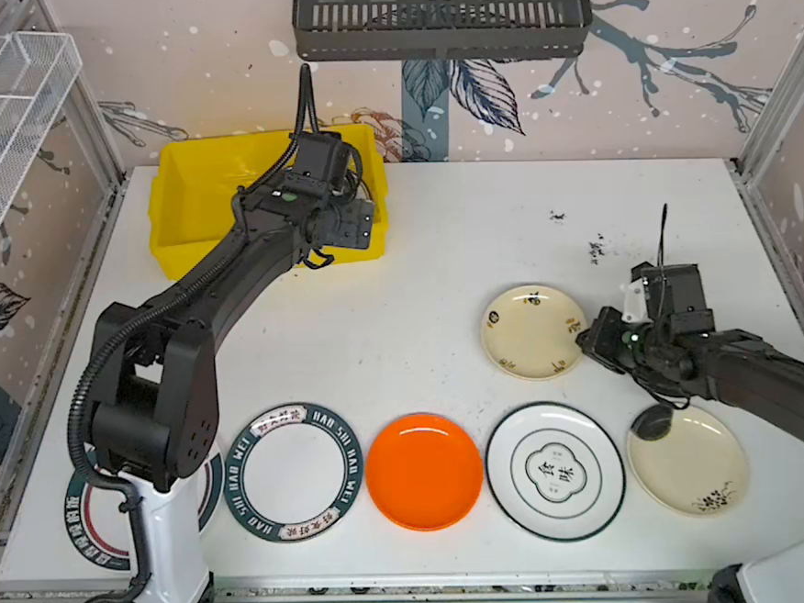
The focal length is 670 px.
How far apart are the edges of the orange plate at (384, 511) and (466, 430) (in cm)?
14.9
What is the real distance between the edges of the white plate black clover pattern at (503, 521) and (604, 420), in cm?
19.6
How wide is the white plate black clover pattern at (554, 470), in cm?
17.0
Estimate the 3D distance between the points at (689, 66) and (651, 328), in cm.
54.9
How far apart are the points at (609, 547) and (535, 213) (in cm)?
55.7
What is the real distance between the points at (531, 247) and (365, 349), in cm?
33.9
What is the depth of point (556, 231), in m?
1.165
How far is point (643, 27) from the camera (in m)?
1.087
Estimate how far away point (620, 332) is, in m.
0.843
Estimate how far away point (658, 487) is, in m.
0.859
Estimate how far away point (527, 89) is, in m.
1.185
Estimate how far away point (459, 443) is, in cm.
88.6
